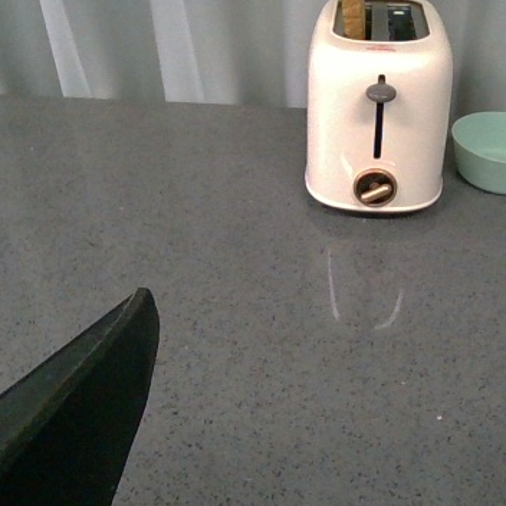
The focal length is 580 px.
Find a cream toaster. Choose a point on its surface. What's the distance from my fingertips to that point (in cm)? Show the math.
Where the fingertips would meet: at (380, 313), depth ≈ 10.2 cm
Cream toaster: at (380, 91), depth ≈ 46.0 cm
Forward = object depth - fingertip depth = 46.0 - 10.2 = 35.8 cm
Right of the fingertips ≈ 3.1 cm
Down from the fingertips ≈ -10.2 cm
Total distance = √(forward² + right² + down²) = √(35.8² + 3.1² + (-10.2)²) = 37.4 cm
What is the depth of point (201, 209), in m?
0.57
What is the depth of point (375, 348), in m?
0.42
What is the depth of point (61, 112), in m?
0.77
